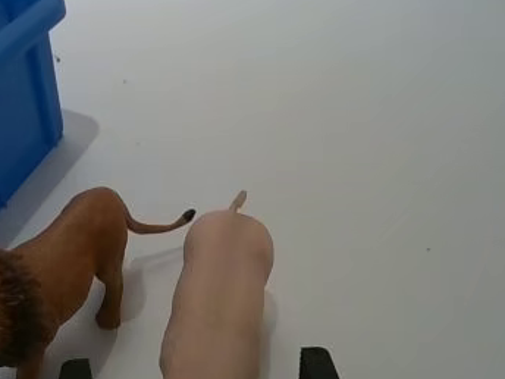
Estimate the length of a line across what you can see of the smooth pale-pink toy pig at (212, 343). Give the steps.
Physical span ≈ 3.0 cm
Opposite edges: (165, 334), (261, 354)
Apparent span = √((261 - 165)² + (354 - 334)²) = 98 px
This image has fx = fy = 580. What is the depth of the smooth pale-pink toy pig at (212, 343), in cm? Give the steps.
Distance from the camera = focal length × physical span / apparent span = 580 × 3.0 / 98 = 17.8 cm
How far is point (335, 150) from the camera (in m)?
0.29
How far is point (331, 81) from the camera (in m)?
0.33
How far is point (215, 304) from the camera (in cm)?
17.2
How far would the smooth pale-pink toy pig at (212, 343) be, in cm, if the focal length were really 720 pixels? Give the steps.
Distance from the camera = focal length × physical span / apparent span = 720 × 3.0 / 98 = 22.0 cm
